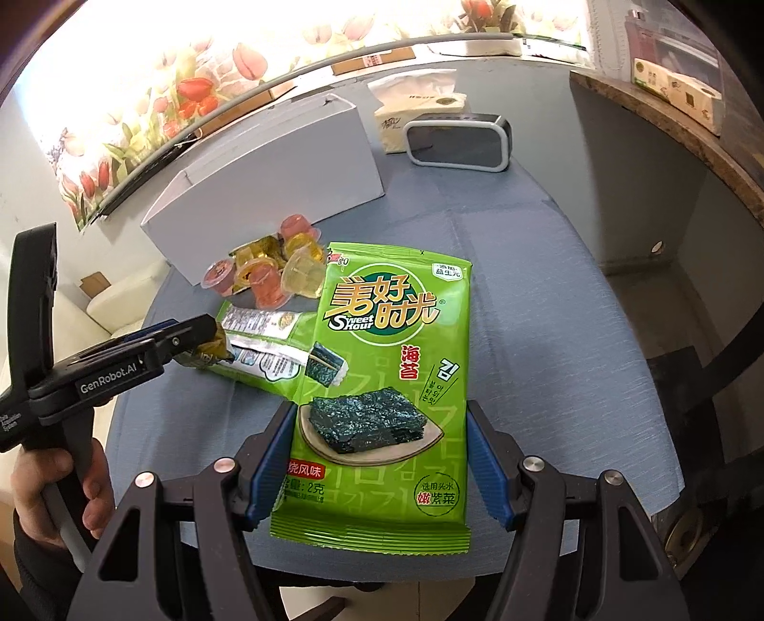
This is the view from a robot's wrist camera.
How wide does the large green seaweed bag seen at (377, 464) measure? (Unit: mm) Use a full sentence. For the large green seaweed bag seen at (377, 464), the width is 65 mm.
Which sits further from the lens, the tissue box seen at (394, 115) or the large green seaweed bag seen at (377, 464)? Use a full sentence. Measured from the camera, the farther of the large green seaweed bag seen at (377, 464) and the tissue box seen at (394, 115) is the tissue box.
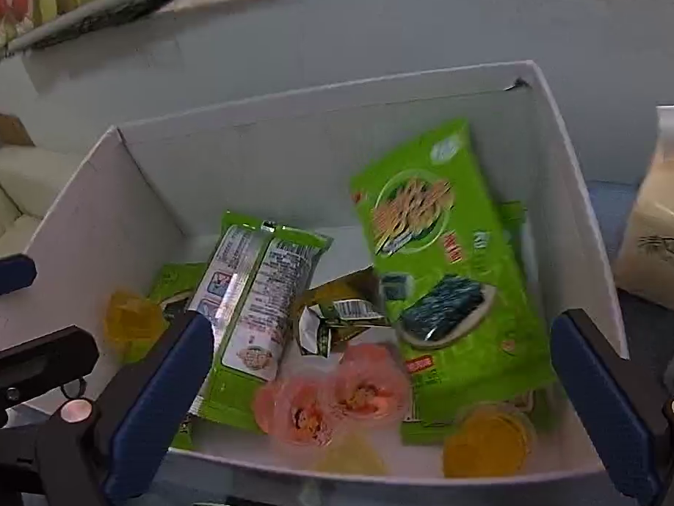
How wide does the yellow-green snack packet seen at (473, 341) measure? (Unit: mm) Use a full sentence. For the yellow-green snack packet seen at (473, 341), the width is 71 mm.
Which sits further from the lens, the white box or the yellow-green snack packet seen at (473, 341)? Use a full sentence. Measured from the camera, the farther of the yellow-green snack packet seen at (473, 341) and the white box is the white box.
